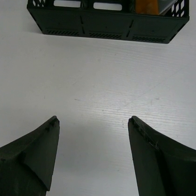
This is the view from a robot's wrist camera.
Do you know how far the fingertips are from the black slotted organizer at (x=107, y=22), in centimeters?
20.6 cm

